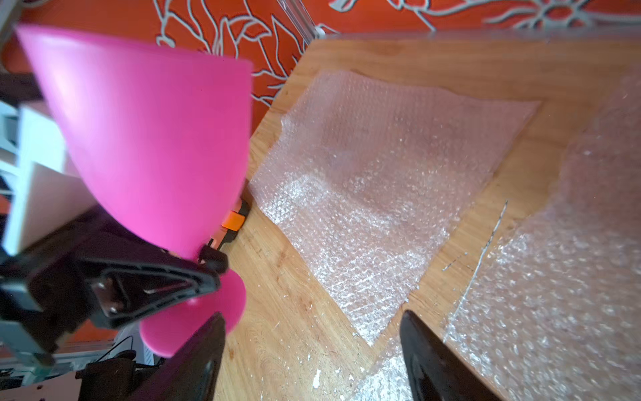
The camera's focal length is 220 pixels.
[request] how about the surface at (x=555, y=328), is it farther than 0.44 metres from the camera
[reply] Nope.
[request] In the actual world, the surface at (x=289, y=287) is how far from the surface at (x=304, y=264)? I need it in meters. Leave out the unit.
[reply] 0.043
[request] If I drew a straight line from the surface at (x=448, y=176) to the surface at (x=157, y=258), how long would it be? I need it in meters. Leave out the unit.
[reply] 0.305
